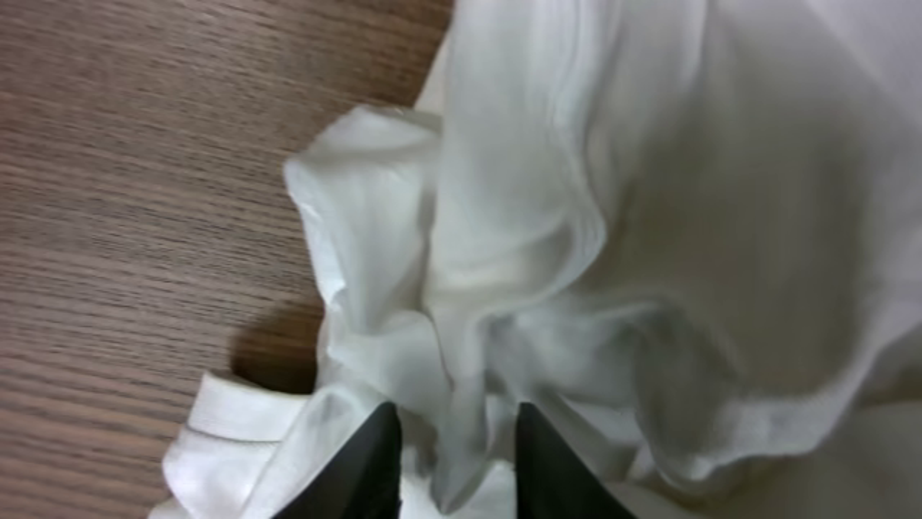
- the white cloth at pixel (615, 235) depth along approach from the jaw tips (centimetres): 1.7
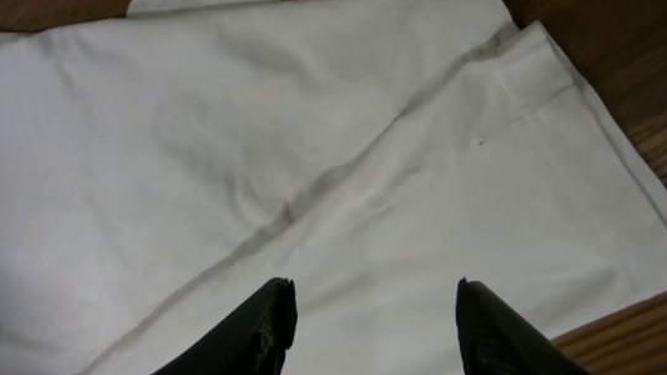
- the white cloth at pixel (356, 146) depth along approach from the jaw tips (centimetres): 12.2
